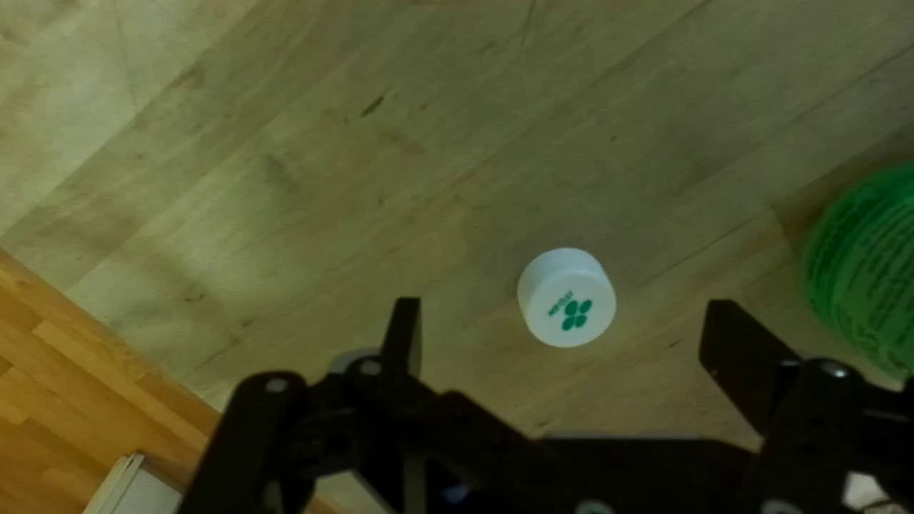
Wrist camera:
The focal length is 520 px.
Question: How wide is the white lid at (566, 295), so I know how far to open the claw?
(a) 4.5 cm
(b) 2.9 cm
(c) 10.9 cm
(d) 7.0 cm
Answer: (b)

